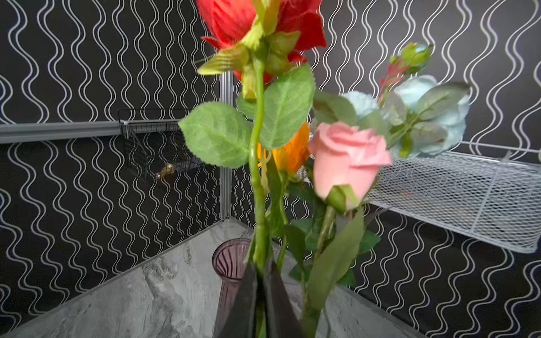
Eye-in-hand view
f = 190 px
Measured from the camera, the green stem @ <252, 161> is 85 mm away.
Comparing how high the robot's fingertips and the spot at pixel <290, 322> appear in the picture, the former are higher.
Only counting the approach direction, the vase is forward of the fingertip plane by 196 mm.
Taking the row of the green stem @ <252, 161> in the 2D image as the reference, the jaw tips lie below it.
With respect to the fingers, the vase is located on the left.
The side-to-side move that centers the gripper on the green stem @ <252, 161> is 5 mm to the left.
